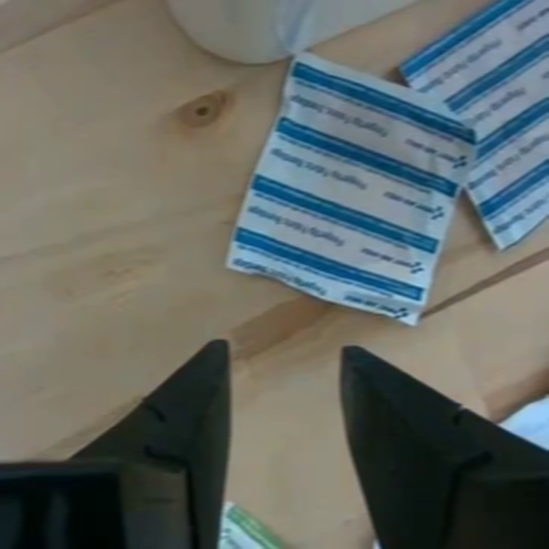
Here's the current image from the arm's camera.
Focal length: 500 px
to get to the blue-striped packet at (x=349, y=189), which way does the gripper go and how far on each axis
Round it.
2 centimeters to the right, 3 centimeters up, 5 centimeters forward.
